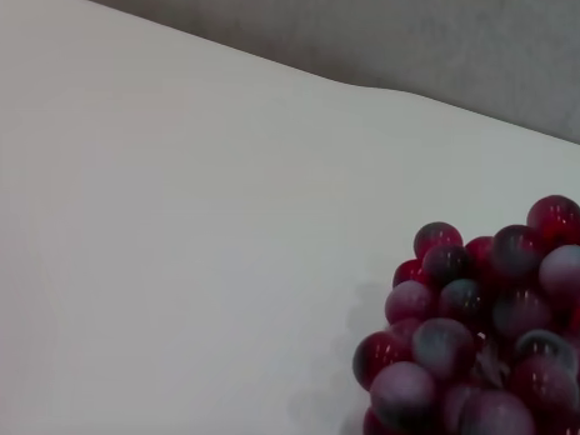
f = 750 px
How far back from point (456, 219) is point (460, 28) along the optical axis? 11.1 cm.
Tell me the distance from the camera to point (206, 291). 31.6 cm.
How far apart, point to point, are point (206, 291) and point (560, 285)? 14.3 cm.
Please tell me the depth of point (96, 351) as seen from the camera. 27.5 cm.
Any idea how far point (333, 83) is from point (96, 351)? 33.2 cm.
Depth reading at point (333, 83)? 55.5 cm.
Tell me the distance from the camera to point (126, 414). 25.2 cm.
From where this photo was taken, how far away is point (560, 285)? 24.0 cm.
